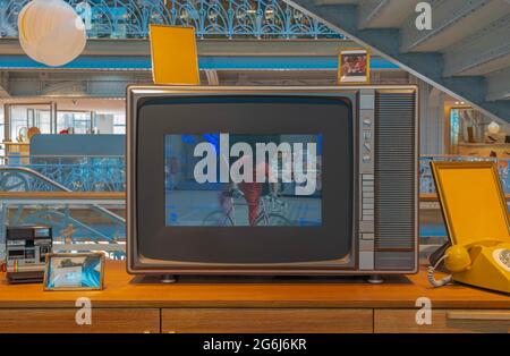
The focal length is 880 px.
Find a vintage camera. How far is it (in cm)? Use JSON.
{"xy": [27, 253], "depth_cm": 211.9}
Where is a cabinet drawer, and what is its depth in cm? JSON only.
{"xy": [264, 320], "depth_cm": 198.0}
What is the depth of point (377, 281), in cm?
213.5
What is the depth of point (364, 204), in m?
2.08
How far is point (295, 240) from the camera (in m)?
2.10
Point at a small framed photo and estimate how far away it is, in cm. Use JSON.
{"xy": [74, 271], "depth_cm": 206.5}
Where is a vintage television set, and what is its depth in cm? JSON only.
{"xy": [272, 179], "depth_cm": 209.4}
